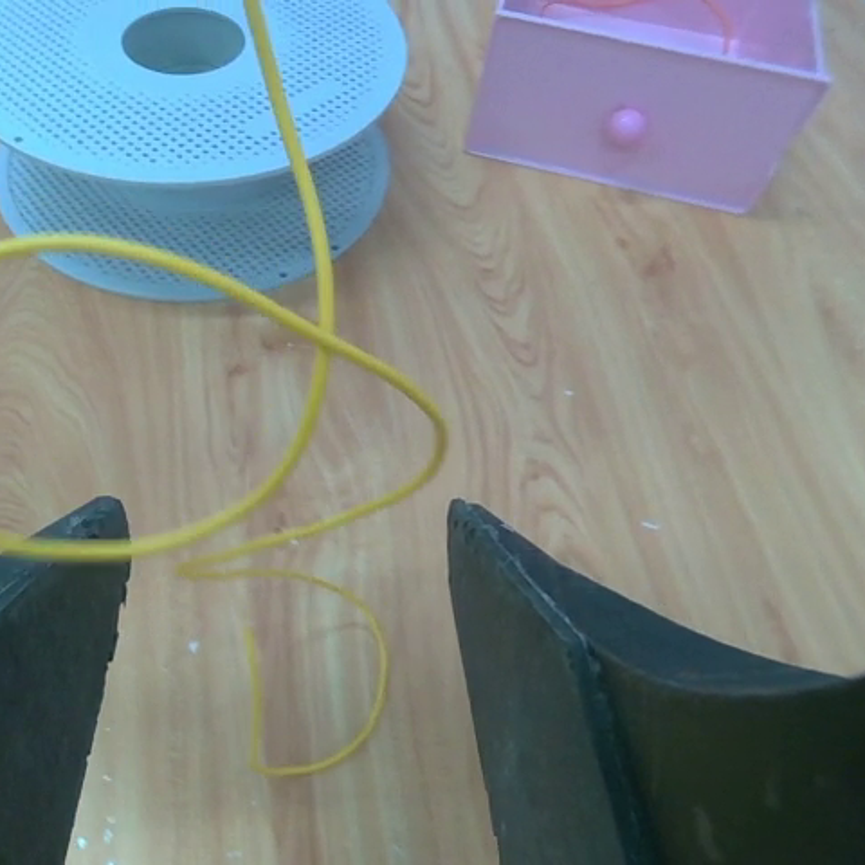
For the white spool to come early in a sideways sweep across the picture, which side should the sweep start on, left or right?
Left
For the white spool to come early in a sideways sweep across the picture, which side should the sweep start on, left or right?
Left
